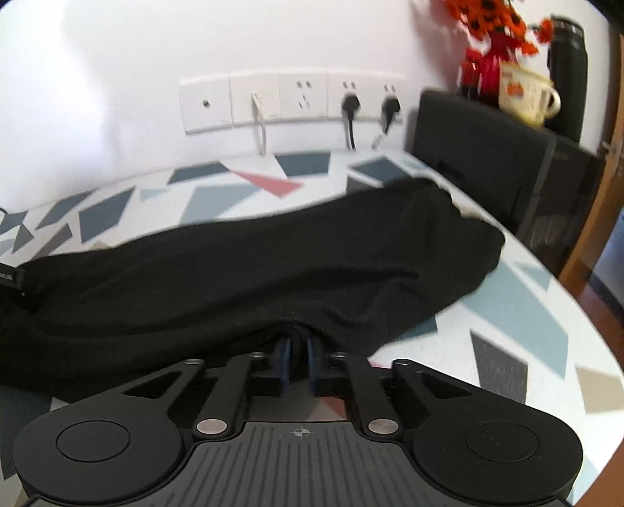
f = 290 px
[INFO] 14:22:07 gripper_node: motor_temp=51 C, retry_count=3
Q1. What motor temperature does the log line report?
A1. 51 C

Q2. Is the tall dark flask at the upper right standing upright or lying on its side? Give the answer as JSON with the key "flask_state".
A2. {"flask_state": "upright"}

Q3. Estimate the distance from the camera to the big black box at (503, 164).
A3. 311 millimetres

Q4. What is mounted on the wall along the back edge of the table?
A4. It is a row of white electrical outlets and wall plates.

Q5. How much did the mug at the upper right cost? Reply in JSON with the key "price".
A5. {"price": "can't tell from the photo"}

